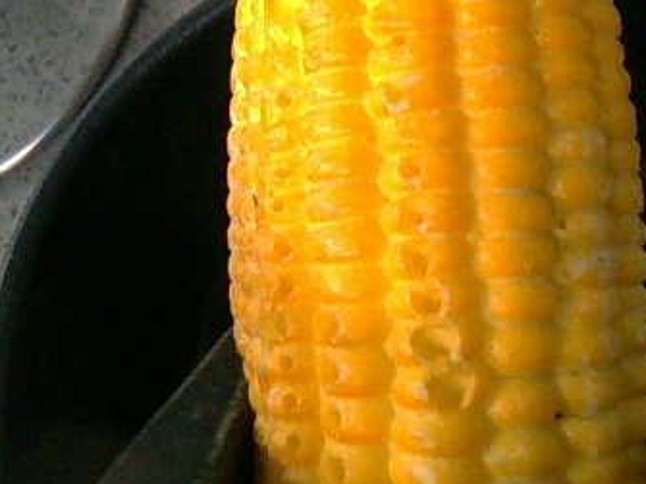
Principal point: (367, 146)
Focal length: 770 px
What is the position of the corn relative to the gripper's fingertip point, as x, y, z in inches with camera axes x forward, y left, z up?
=> (-1.2, 0.1, 0.5)
